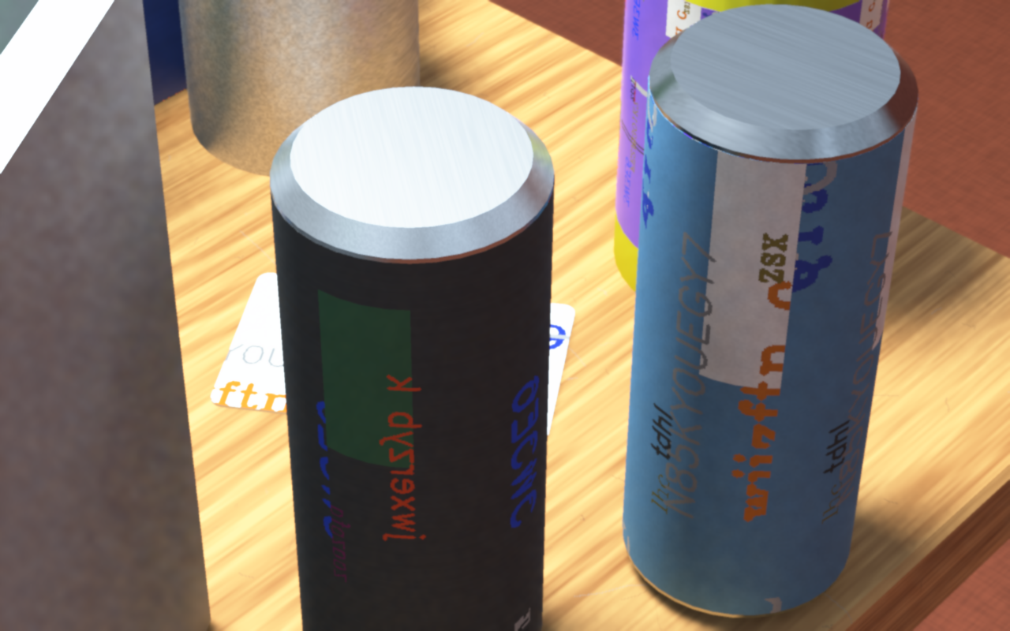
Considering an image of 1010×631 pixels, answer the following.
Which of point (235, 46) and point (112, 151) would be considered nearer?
point (112, 151)

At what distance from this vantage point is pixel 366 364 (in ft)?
1.34

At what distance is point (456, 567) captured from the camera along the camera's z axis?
1.454ft

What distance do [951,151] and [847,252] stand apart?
137.3 centimetres

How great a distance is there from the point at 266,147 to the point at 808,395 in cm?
22.3

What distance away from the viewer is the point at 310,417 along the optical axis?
428mm

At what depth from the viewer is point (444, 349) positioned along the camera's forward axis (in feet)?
1.33

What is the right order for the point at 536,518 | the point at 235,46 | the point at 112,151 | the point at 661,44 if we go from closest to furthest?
the point at 112,151, the point at 536,518, the point at 661,44, the point at 235,46

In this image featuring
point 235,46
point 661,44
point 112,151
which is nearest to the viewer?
point 112,151

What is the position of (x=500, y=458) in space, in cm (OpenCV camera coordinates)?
(-0.1, 2.8, 43.1)

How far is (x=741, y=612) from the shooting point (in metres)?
0.49

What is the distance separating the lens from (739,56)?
436 millimetres

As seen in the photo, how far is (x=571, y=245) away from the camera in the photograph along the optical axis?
60.8 cm

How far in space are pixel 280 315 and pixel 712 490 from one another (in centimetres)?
10.7

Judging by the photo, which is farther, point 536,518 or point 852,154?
point 536,518

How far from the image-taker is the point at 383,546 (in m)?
0.44

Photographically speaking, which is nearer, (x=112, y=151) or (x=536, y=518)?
(x=112, y=151)

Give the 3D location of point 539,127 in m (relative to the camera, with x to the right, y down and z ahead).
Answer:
(0.010, -0.056, 0.652)

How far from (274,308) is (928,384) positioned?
171mm

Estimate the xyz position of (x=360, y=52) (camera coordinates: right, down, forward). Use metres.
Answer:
(-0.040, -0.073, 0.611)

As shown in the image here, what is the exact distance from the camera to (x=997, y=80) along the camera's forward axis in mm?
1852

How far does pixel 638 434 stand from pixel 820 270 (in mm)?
69

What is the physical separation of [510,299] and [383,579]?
0.236ft
